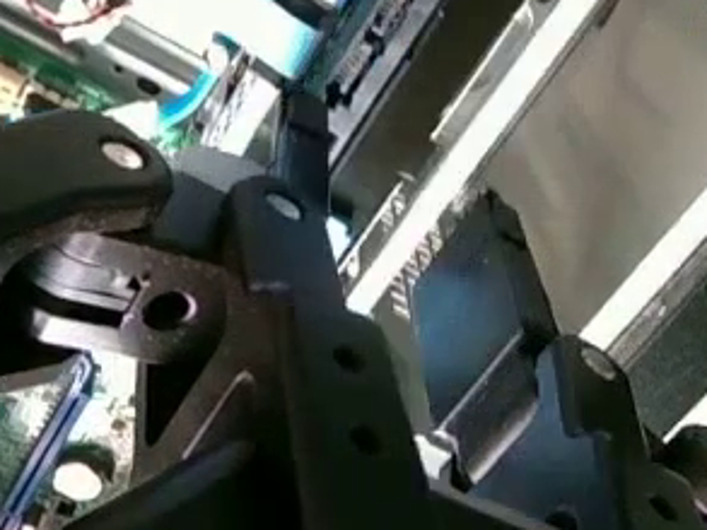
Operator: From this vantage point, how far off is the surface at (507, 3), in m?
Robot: The surface at (507, 3) appears at a camera distance of 0.171 m.
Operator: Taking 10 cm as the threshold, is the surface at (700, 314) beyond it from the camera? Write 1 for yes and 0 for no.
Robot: 1
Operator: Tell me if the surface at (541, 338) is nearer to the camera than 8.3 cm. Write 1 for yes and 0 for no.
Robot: 0
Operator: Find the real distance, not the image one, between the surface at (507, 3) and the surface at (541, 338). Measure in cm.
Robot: The estimated distance from the surface at (541, 338) to the surface at (507, 3) is 7.0 cm.
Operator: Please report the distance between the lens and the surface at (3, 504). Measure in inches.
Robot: The z-distance from the camera to the surface at (3, 504) is 15.8 in.
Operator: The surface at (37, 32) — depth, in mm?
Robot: In this image, the depth of the surface at (37, 32) is roughly 313 mm.
